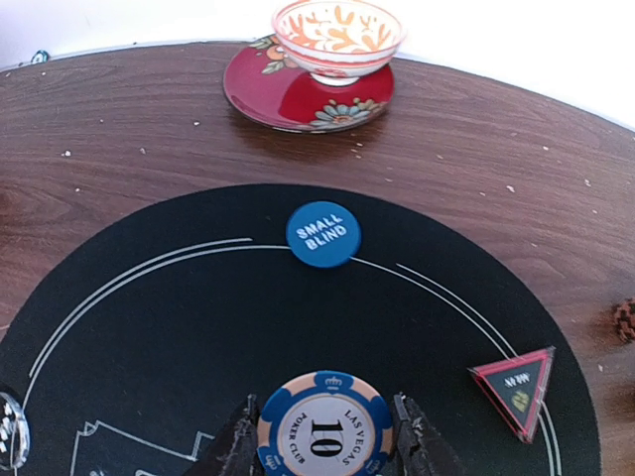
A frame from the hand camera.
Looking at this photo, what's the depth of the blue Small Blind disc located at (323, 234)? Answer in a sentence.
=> The blue Small Blind disc located at (323, 234) appears at a camera distance of 22.3 cm.
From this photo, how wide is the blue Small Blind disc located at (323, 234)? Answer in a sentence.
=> The blue Small Blind disc located at (323, 234) measures 4.9 cm across.
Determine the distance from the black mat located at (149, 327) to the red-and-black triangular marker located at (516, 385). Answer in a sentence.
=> Taking depth into account, the black mat located at (149, 327) and the red-and-black triangular marker located at (516, 385) are 24.2 cm apart.
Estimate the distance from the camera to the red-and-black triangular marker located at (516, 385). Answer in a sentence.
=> From the lens, the red-and-black triangular marker located at (516, 385) is about 18.0 cm away.
